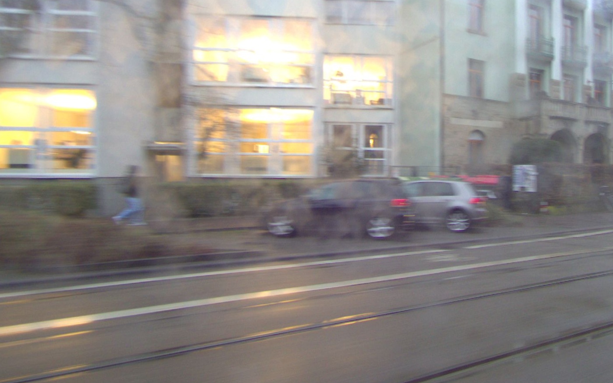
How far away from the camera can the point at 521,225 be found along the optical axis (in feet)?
41.1

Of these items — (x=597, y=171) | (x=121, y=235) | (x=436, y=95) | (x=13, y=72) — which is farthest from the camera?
(x=436, y=95)

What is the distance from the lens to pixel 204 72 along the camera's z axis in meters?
20.9

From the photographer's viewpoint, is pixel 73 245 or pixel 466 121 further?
pixel 466 121

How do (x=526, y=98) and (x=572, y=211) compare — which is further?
(x=526, y=98)

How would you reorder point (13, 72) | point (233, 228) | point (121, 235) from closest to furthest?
point (121, 235) < point (233, 228) < point (13, 72)

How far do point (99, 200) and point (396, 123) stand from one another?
1510 cm

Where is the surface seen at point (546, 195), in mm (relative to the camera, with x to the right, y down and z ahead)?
(9280, 166, 15857)

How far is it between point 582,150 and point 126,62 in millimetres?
25396

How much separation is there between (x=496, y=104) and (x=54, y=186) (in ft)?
66.7

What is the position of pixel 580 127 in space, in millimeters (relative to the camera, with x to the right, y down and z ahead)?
(15424, -3426, 22673)

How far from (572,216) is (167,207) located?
547 inches

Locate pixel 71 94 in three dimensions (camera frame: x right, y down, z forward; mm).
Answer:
(-8999, -3608, 17616)

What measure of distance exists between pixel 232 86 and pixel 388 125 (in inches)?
368

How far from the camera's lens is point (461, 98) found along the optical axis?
70.6 feet

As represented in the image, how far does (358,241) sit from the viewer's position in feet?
32.5

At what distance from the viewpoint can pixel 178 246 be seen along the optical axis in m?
8.07

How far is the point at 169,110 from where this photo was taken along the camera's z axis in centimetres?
1947

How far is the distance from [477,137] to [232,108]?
12.9 meters

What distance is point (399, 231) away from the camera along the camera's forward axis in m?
11.7

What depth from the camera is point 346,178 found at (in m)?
17.5

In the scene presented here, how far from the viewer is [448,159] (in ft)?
69.8

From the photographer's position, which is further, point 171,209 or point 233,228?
point 171,209
